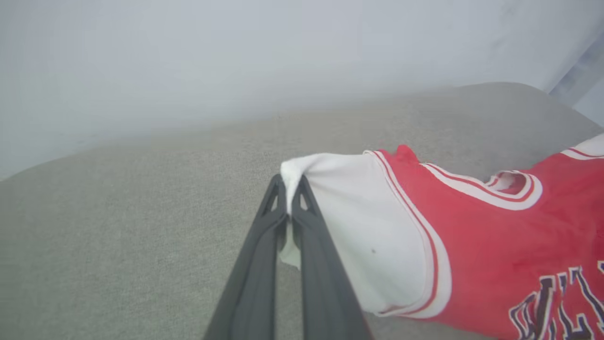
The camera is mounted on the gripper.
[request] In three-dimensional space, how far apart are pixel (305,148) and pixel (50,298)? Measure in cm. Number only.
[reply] 31.9
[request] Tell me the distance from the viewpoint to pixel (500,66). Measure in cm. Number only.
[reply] 66.8
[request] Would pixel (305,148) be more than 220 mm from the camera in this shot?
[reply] yes
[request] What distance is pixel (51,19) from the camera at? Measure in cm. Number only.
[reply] 32.9
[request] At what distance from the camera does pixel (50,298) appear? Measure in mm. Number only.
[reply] 205
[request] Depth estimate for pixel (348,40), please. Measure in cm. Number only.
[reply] 49.0
